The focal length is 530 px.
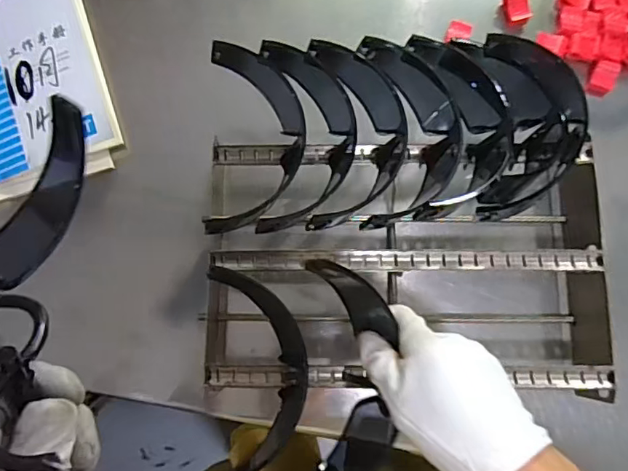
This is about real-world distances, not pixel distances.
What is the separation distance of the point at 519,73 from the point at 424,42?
78 mm

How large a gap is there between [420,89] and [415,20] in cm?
13.1

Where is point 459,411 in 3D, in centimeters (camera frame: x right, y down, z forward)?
(8.1, 9.8, 30.7)

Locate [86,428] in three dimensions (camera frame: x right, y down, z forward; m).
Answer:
(-0.099, 0.083, 0.227)

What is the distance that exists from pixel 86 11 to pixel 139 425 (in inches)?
38.99

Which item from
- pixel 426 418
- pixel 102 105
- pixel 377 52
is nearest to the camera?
pixel 426 418

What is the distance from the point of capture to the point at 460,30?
1.681ft

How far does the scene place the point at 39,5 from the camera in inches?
18.68

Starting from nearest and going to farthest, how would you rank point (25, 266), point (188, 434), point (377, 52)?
1. point (25, 266)
2. point (377, 52)
3. point (188, 434)

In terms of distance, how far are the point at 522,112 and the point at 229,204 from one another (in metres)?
0.26

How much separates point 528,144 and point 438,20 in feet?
0.57

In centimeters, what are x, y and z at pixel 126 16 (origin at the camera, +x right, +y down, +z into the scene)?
(-18.6, -21.7, 51.4)

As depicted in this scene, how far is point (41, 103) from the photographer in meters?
0.47

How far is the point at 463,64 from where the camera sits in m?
0.42

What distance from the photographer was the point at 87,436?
0.23 meters

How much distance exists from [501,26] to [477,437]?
0.40 meters

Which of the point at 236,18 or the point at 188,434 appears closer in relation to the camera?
the point at 236,18

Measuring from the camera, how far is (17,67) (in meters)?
0.47

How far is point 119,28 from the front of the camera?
51.0 cm

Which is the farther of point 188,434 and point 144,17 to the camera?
point 188,434

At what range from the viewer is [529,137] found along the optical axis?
0.43m

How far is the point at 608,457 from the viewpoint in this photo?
45.9 cm

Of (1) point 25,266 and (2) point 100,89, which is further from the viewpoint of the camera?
(2) point 100,89
